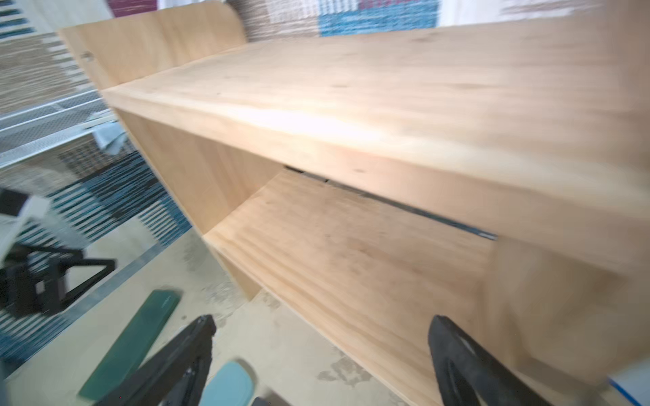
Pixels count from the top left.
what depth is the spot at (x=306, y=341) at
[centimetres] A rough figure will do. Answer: 44 cm
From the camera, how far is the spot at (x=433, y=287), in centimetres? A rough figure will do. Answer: 26 cm
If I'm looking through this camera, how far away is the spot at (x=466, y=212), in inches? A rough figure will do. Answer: 3 in
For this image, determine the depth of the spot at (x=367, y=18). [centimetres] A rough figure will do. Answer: 38 cm
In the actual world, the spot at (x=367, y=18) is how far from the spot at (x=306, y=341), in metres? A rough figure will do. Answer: 0.55 m
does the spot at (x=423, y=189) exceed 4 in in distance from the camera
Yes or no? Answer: No
